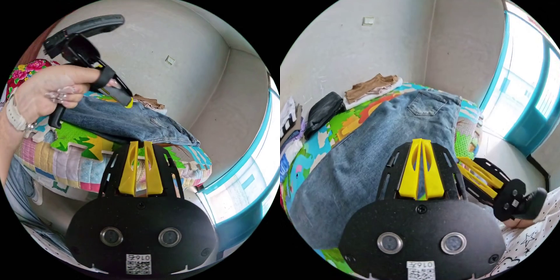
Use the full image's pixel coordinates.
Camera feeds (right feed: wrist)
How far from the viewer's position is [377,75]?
0.688 meters

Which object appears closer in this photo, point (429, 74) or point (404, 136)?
point (404, 136)

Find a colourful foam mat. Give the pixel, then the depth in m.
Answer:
(346, 122), 0.396 m

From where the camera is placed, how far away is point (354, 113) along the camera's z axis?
450 millimetres

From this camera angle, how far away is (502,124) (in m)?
1.314

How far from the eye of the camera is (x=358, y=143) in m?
0.254

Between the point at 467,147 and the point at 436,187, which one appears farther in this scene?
the point at 467,147

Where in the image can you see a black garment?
[322,112]

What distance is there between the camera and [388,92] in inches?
25.09

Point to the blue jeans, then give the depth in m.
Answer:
(365, 160), 0.227 m

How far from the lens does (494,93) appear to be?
3.603 feet

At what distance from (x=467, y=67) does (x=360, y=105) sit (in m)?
1.565

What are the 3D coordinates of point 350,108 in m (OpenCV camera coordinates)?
(-0.467, -0.210, 0.478)

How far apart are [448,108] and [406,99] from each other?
0.228 m

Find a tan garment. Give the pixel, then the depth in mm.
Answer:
[372,85], 584 mm

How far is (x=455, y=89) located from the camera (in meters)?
1.400

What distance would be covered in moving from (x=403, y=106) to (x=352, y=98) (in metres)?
0.432

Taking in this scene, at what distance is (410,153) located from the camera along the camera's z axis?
9.7 centimetres

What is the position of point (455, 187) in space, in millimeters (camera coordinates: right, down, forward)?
(28, 38, 62)

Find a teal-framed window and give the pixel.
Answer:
[531, 87]

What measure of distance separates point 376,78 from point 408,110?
60.7cm

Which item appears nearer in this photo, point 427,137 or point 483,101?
point 427,137
